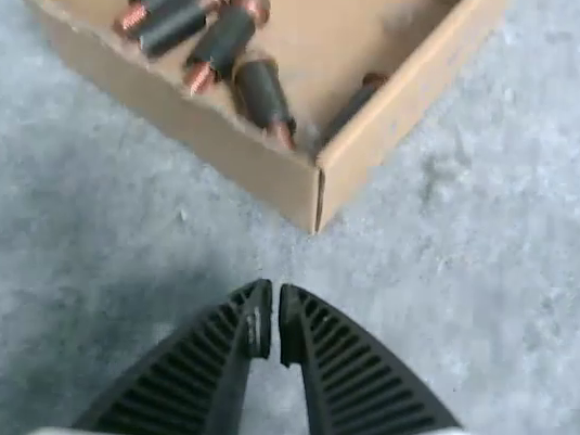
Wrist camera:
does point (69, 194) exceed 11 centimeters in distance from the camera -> yes
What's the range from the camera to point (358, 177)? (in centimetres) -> 19.1
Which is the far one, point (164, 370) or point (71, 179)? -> point (71, 179)
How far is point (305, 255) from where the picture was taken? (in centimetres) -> 18.7
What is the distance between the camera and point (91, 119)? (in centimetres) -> 21.7
